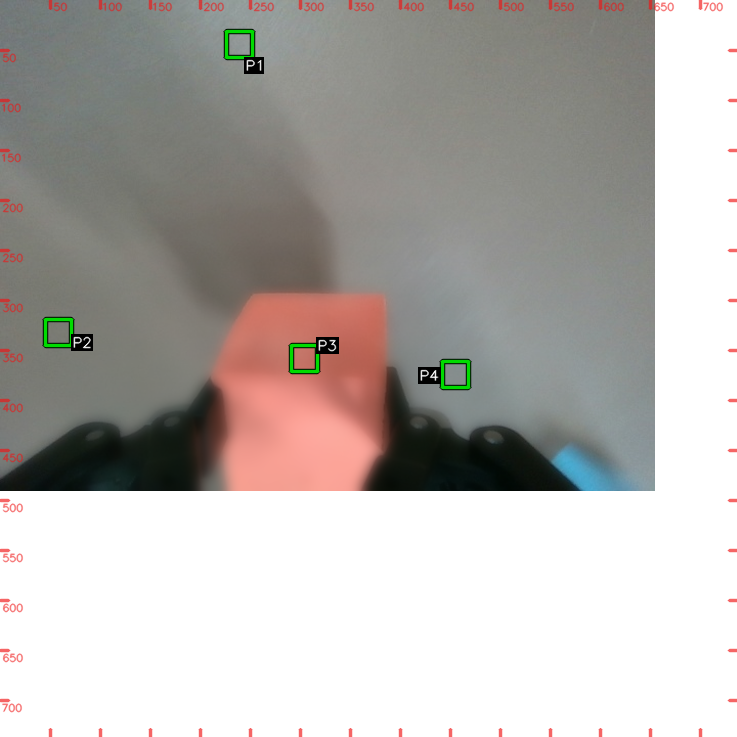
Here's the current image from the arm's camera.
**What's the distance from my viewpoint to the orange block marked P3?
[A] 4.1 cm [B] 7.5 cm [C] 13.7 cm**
[C] 13.7 cm

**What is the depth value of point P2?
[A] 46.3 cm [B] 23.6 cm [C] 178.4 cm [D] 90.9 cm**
[B] 23.6 cm

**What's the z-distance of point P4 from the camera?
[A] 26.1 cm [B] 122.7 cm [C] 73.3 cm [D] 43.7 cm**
[A] 26.1 cm

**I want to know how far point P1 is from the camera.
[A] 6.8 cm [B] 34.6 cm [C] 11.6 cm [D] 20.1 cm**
[D] 20.1 cm

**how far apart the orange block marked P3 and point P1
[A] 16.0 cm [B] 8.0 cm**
[A] 16.0 cm

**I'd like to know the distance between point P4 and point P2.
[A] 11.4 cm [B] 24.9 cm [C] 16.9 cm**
[B] 24.9 cm

